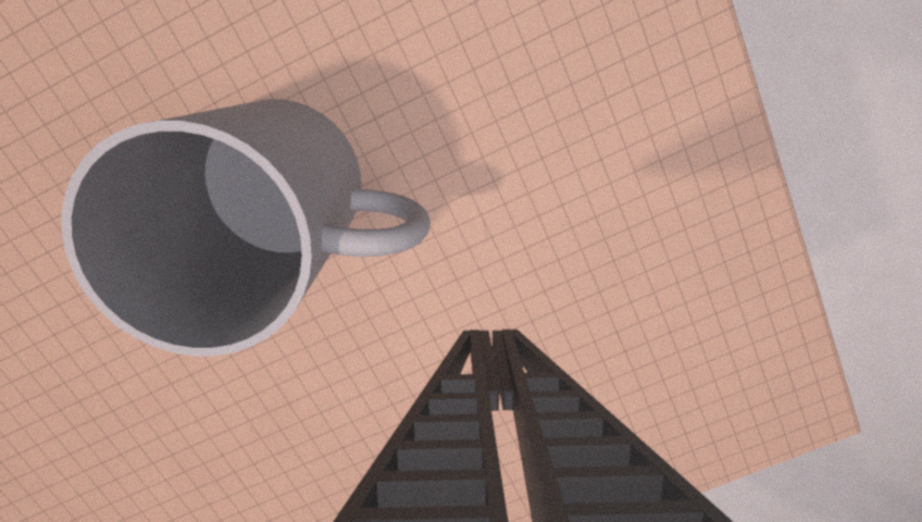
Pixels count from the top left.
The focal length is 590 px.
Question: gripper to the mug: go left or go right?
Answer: left

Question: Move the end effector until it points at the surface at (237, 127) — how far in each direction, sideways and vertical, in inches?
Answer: left 3.1 inches; up 1.8 inches

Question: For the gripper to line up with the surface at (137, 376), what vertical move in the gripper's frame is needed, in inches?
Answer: down 3.8 inches

